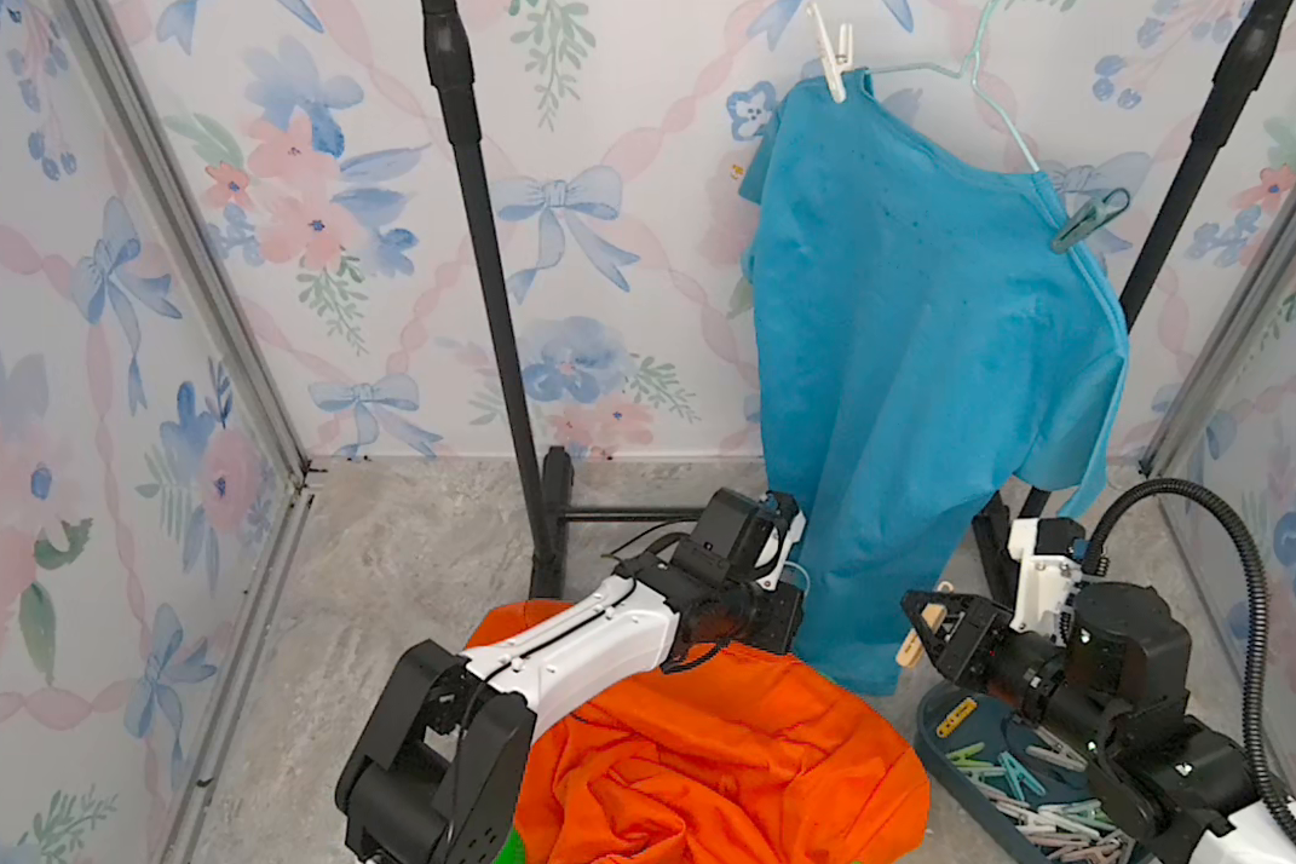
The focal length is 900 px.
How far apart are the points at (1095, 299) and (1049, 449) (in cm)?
13.2
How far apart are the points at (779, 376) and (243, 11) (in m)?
0.61
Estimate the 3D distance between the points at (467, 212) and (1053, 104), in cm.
60.5
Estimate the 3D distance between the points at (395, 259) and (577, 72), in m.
0.30
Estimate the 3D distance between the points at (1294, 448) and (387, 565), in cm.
107.5
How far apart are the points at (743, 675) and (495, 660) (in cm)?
40.3
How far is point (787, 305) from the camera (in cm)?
91.7
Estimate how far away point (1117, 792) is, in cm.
56.8
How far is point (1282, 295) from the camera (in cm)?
102.7
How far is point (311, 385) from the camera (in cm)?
118.4
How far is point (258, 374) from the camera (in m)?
1.13
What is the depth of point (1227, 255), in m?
1.04
